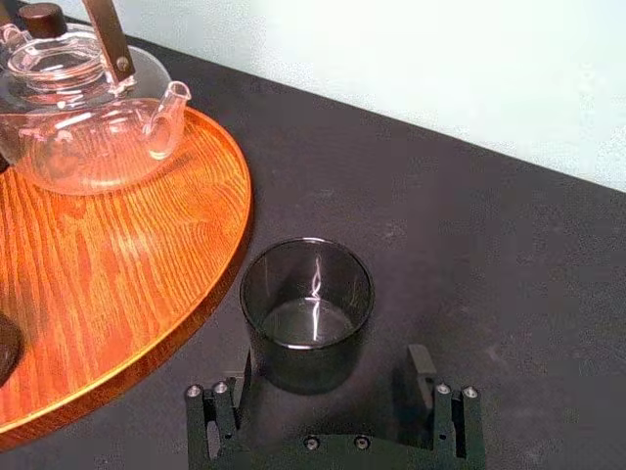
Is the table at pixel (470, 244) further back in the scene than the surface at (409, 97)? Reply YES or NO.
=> NO
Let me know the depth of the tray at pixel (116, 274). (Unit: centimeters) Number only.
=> 26.3
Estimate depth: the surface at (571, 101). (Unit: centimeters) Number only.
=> 30.7
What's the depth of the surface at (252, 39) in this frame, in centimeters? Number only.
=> 43.4
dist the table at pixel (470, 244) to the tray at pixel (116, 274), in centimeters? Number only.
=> 25.3
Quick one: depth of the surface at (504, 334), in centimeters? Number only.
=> 23.5
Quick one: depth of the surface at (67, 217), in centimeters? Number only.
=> 29.9
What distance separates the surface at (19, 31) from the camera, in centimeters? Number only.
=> 29.2
